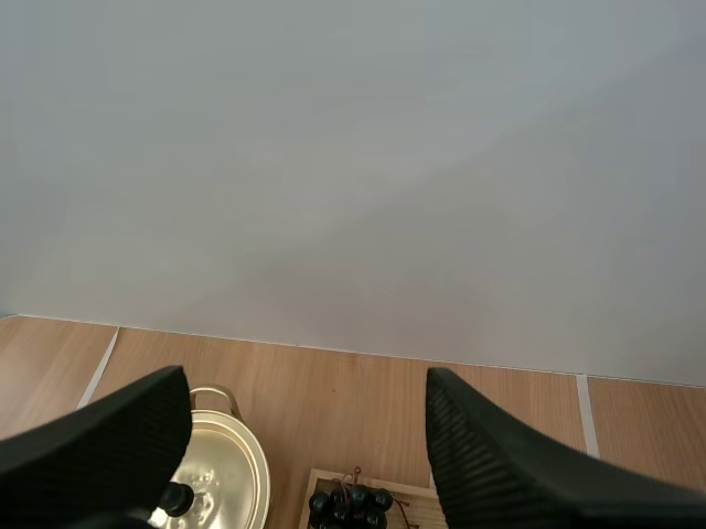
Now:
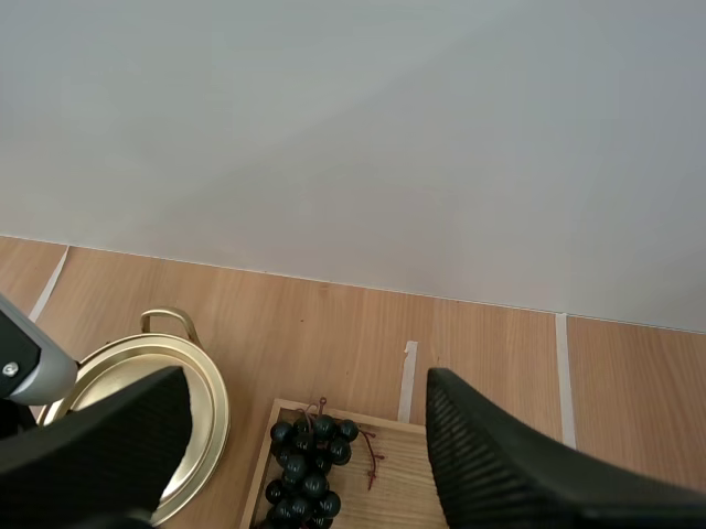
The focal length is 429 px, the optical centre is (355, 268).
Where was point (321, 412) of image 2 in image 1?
[356, 482]
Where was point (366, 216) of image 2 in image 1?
[390, 295]
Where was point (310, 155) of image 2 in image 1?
[338, 248]
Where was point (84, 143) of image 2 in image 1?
[143, 244]
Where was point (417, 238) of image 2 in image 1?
[437, 312]
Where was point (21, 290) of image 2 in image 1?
[76, 371]
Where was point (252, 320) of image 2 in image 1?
[286, 392]
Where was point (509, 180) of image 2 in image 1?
[515, 261]
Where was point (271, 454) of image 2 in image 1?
[310, 525]
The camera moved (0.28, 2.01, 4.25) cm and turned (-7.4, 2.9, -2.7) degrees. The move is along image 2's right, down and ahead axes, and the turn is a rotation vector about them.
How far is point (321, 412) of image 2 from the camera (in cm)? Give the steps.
Same point in image 1: (356, 482)
Lens distortion: small
With the camera's turn undone = (356, 482) rotated by (7.4, -2.9, 2.7) degrees = (326, 416)
Disparity in x = 326 - 321 = 5 px, too small to triangulate
Depth ≈ 40.6 cm
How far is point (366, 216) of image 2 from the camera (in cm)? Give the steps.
Same point in image 1: (390, 295)
Lens distortion: small
With the camera's turn undone = (390, 295) rotated by (7.4, -2.9, 2.7) degrees = (368, 241)
Disparity in y = 241 - 216 = 25 px
Pixels from centre = 241 - 268 = -27 px
Depth = (focal length × move down - pixels from centre × move ahead) / disparity = (429 × 2.01 - (-27) × 4.25) / 25 = (862.29 - (-114.75)) / 25 = 977.04 / 25 = 39.1 cm
